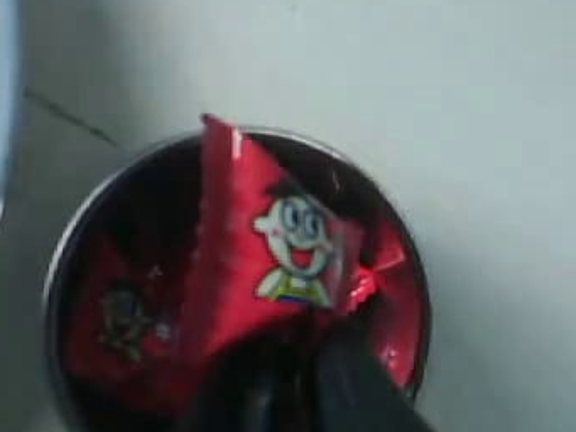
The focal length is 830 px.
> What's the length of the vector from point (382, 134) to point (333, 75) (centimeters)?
2.1 cm
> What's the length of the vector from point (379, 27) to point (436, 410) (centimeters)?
10.5 cm
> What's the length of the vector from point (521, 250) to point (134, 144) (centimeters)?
11.0 cm
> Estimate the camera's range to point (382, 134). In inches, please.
9.0 in
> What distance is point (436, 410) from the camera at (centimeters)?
22.6 cm
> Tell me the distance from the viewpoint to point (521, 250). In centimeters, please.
23.1 cm
